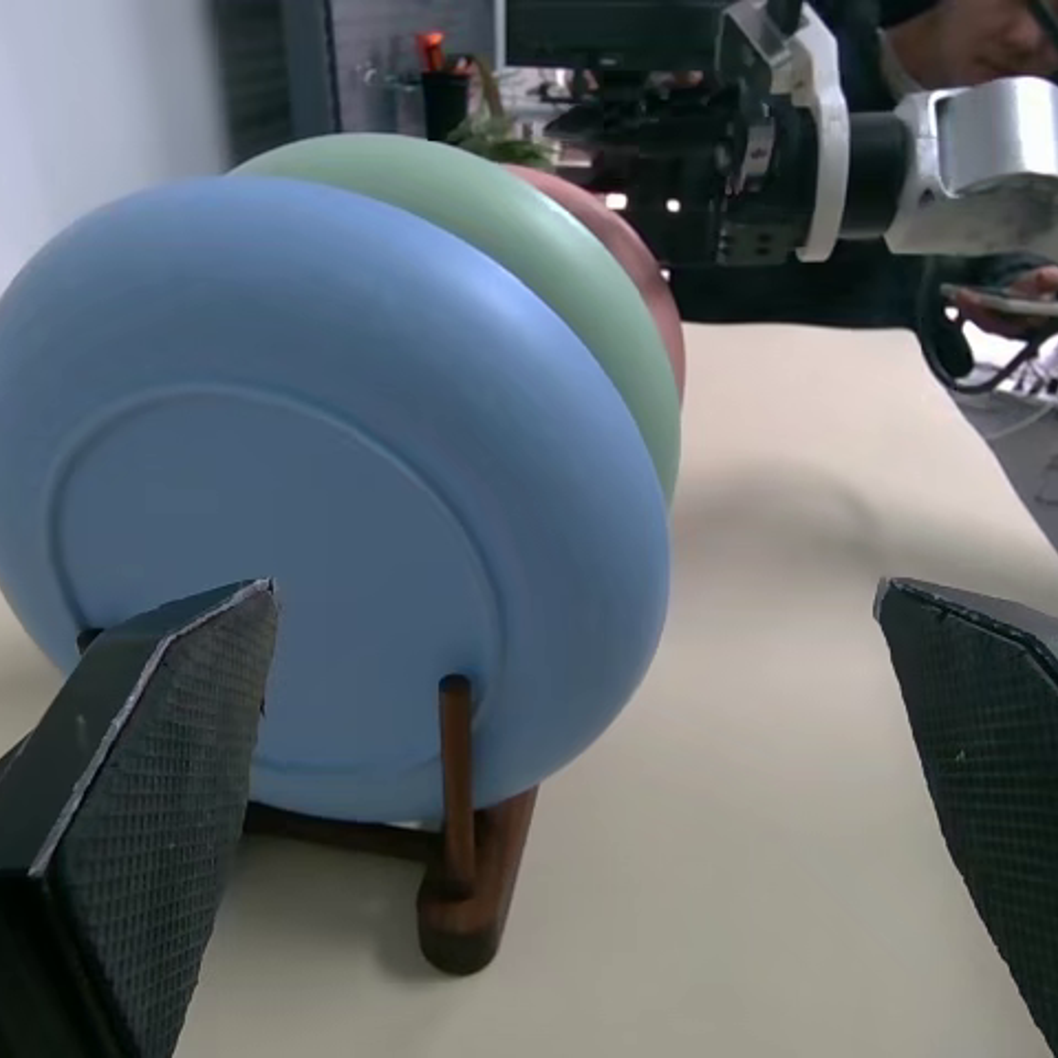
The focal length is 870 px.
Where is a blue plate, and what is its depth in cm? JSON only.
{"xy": [325, 486], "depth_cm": 18.6}
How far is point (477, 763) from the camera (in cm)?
23.1
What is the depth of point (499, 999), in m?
0.227
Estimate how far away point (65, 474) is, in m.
0.201
